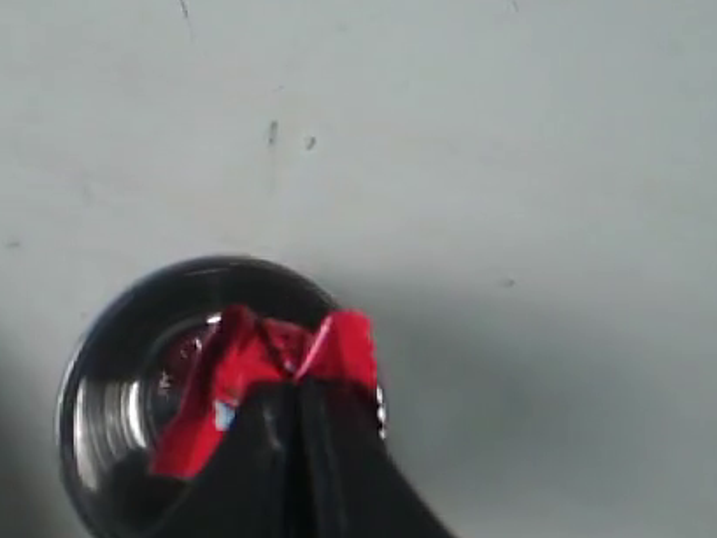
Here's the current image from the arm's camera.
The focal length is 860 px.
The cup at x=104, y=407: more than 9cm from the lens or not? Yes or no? yes
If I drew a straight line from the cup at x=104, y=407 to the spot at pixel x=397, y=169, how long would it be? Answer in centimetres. Roughly 12.5cm in a straight line.
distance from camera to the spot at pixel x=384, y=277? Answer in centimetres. About 26.0cm from the camera.
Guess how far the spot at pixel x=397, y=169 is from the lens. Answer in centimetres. Its depth is about 26.4cm.
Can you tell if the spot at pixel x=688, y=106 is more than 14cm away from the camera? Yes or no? yes
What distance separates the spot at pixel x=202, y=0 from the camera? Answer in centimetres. It's 25.8cm away.
